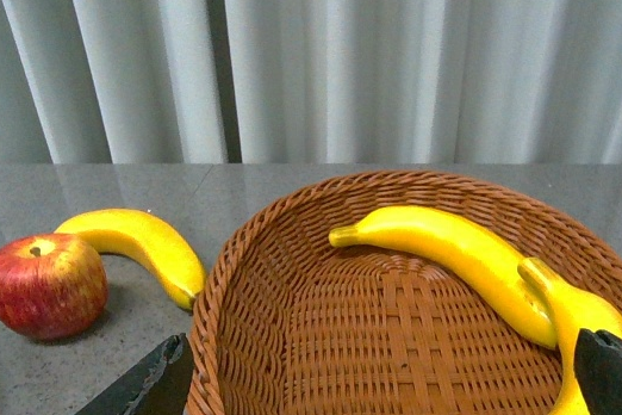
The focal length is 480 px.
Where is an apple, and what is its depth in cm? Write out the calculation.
Pixel: (45, 282)
Opposite edges: (35, 235), (56, 339)
Size in pixels = √((56 - 35)² + (339 - 235)²) = 106 px
True size ≈ 7.4 cm
Distance = focal length × true size / size in pixels = 480 × 7.4 / 106 = 33.5 cm
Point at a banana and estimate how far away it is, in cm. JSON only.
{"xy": [135, 234], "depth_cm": 39.5}
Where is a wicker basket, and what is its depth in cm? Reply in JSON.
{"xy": [358, 379], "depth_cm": 28.3}
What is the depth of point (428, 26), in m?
0.564
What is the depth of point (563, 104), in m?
0.628
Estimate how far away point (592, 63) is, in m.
0.597
